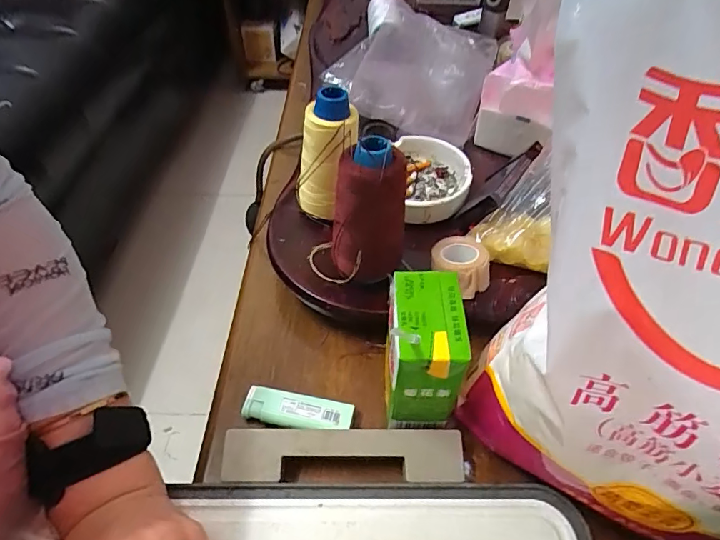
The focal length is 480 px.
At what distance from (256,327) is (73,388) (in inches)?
6.29

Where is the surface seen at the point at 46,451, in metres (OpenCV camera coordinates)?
(-0.169, 0.098, 0.258)

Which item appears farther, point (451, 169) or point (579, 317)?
point (451, 169)

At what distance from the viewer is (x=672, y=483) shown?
214 mm

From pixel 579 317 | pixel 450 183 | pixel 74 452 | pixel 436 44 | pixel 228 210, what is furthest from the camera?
pixel 228 210

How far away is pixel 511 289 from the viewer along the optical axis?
381mm

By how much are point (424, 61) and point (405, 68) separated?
3.9 cm

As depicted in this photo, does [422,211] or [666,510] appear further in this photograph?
[422,211]

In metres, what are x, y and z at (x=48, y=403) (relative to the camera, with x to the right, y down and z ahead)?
(-0.169, 0.073, 0.259)

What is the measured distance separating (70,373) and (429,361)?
7.85 inches

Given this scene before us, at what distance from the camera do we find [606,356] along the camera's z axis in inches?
7.75

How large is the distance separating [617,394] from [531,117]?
321 millimetres

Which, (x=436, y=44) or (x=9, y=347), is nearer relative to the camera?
(x=9, y=347)

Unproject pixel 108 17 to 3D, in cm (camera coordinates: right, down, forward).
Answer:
(-50.2, -50.5, 95.7)

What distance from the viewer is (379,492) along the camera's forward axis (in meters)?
0.30

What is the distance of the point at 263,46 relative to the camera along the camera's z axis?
1.48m

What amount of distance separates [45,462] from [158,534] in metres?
0.08

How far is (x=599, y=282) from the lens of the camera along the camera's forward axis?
186mm

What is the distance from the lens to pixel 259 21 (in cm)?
144.2

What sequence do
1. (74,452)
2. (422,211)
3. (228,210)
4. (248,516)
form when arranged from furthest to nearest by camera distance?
1. (228,210)
2. (422,211)
3. (248,516)
4. (74,452)

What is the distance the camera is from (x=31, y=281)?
0.26m

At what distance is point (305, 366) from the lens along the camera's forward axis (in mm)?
381

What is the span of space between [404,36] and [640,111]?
1.464ft
